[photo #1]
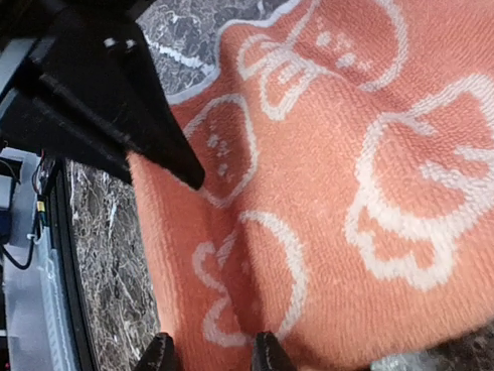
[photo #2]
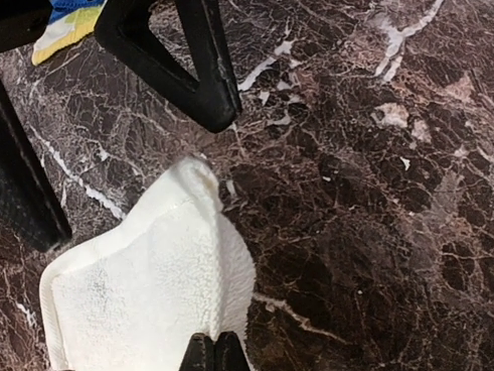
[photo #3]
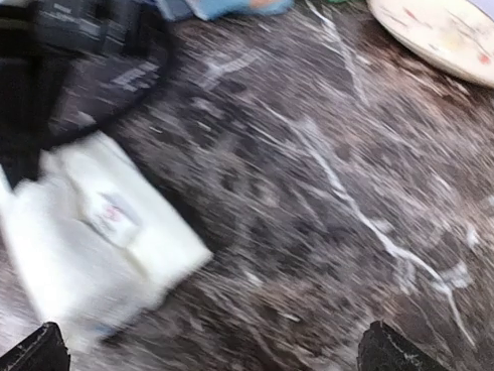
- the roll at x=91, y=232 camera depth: 16.6cm.
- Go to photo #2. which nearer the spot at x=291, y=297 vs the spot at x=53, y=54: The spot at x=291, y=297.
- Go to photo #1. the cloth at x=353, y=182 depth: 8.6cm.
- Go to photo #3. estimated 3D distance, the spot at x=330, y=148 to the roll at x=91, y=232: 17.1cm.
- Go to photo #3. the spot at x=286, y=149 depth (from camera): 24.4cm.
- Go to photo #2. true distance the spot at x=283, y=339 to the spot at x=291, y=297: 1.9cm.
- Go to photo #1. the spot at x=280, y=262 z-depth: 10.3cm.
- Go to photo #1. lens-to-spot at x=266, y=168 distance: 11.6cm.
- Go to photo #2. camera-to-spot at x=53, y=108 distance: 24.2cm.
